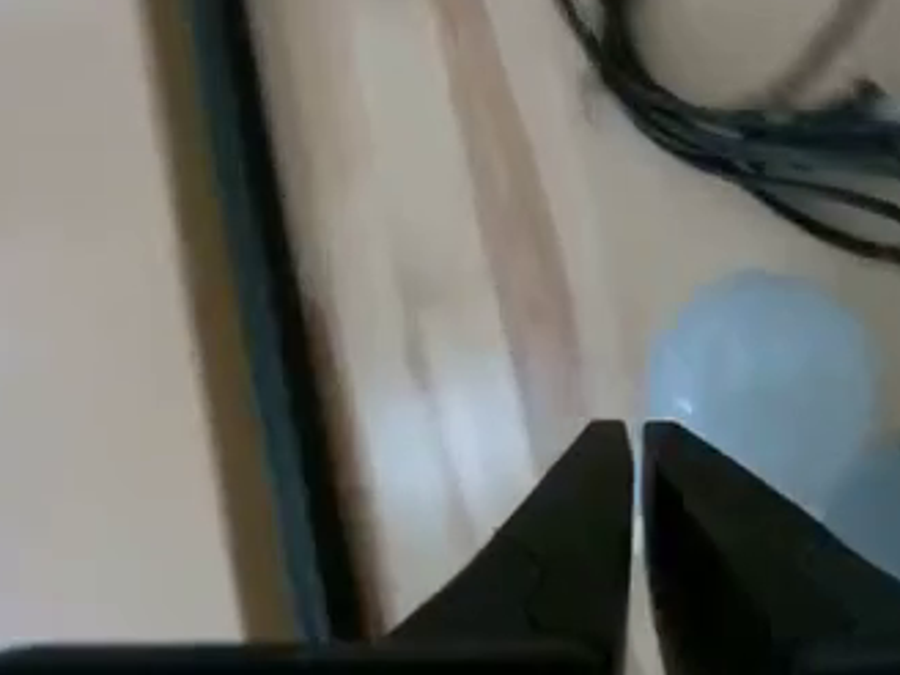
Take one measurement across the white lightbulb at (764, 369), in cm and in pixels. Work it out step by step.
True span ≈ 6.4 cm
Opposite edges: (676, 319), (874, 433)
Span in pixels = √((874 − 676)² + (433 − 319)²) = 228 px
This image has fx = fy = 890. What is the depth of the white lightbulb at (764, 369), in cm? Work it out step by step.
Distance = focal length × true span / span in pixels = 890 × 6.4 / 228 = 25.0 cm
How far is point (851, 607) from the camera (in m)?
0.06
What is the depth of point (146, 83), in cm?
43.1
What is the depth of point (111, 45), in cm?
45.0
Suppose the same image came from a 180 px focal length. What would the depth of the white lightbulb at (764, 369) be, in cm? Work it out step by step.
Distance = focal length × true span / span in pixels = 180 × 6.4 / 228 = 5.1 cm
